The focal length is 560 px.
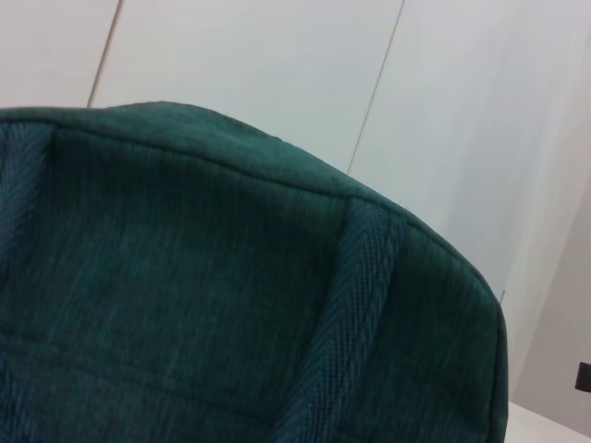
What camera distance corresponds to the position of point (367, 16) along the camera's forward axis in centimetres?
67.7

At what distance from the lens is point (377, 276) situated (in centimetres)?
16.8

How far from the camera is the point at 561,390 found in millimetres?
1362

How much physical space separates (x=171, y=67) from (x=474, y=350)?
417 millimetres

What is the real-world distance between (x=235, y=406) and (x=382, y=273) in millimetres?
64

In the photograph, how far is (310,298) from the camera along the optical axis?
0.587 ft

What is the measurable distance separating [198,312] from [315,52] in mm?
504

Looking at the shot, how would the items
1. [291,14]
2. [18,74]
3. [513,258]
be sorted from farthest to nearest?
[513,258] > [291,14] > [18,74]

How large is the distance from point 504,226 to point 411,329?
1041 millimetres

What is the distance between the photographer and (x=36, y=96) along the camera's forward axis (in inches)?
17.33

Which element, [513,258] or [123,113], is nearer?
[123,113]

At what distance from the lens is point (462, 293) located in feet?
0.561

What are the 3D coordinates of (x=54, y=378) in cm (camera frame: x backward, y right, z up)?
(-17.4, -7.2, -4.8)

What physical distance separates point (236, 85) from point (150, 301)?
421 mm

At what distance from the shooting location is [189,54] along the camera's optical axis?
1.715ft

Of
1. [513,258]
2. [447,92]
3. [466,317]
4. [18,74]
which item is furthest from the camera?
[513,258]

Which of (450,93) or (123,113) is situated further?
(450,93)

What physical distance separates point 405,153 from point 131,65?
1.477 feet

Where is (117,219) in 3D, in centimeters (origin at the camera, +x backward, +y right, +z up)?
(-18.0, -5.5, 0.2)

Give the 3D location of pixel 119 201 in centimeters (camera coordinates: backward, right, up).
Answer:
(-17.9, -5.4, 0.7)

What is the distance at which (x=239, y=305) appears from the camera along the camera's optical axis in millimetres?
183

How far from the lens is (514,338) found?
1.337 meters

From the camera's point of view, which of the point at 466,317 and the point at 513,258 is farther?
the point at 513,258
